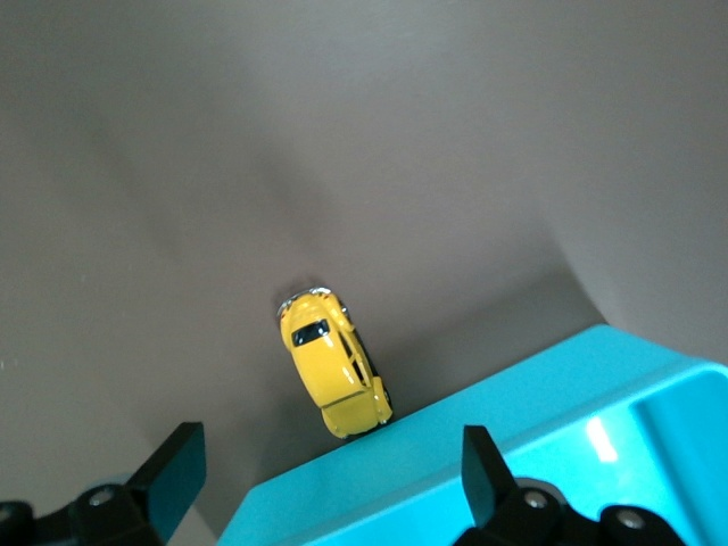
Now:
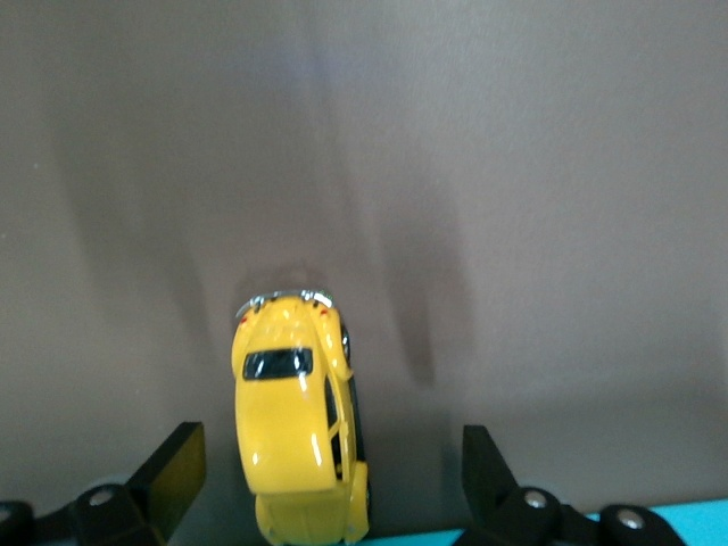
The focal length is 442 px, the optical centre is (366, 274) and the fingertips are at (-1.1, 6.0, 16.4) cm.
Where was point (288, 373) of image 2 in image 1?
[317, 336]
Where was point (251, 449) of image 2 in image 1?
[311, 383]
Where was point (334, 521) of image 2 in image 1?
[370, 410]
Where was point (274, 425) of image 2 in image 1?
[318, 366]
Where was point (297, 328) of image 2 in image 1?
[314, 310]
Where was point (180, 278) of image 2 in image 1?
[236, 305]
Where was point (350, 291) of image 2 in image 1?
[338, 280]
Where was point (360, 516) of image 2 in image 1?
[384, 405]
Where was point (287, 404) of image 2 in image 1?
[321, 353]
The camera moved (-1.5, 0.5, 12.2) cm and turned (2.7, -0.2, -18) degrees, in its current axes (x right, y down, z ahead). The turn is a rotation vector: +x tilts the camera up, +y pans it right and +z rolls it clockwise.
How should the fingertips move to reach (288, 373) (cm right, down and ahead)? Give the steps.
Same point in image 1: (317, 336)
Lens distortion: small
Without the rotation = (317, 336) rotated by (-2.7, 0.2, 18) degrees = (298, 339)
Parallax in y = 339 - 373 = -34 px
Pixels from centre = 339 - 274 = 65 px
Depth = (focal length · move down - pixels from centre · move ahead) / parallax = (442 · 0.5 - 65 · 12.2) / (-34) = (221 - 793) / (-34) = -572 / (-34) = 16.8 cm
Right of the camera = (x - centre x) · depth / focal length = (288 - 366) · 16.8 / 442 = -3.0 cm
Down from the camera = (y - centre y) · depth / focal length = (373 - 274) · 16.8 / 442 = 3.8 cm
From the fingertips = (right, down, depth) - fingertips = (-3.0, 3.8, 16.8) - (-1.1, 6.0, 16.4) = (-1.9, -2.2, 0.4) cm
Is that point where the fingertips would close? no
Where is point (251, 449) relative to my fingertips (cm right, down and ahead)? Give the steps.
Same point in image 1: (311, 383)
Lens distortion: small
Without the rotation = (311, 383) rotated by (-2.7, 0.2, 18) degrees = (277, 382)
Parallax in y = 382 - 449 = -67 px
Pixels from centre = 382 - 274 = 108 px
Depth = (focal length · move down - pixels from centre · move ahead) / parallax = (442 · 0.5 - 108 · 12.2) / (-67) = (221 - 1317.6) / (-67) = -1096.6 / (-67) = 16.4 cm
Right of the camera = (x - centre x) · depth / focal length = (251 - 366) · 16.4 / 442 = -4.3 cm
Down from the camera = (y - centre y) · depth / focal length = (449 - 274) · 16.4 / 442 = 6.5 cm
From the fingertips = (right, down, depth) - fingertips = (-4.3, 6.5, 16.4) - (-1.1, 6.0, 16.4) = (-3.2, 0.5, 0.0) cm
Is that point where the fingertips would close? maybe
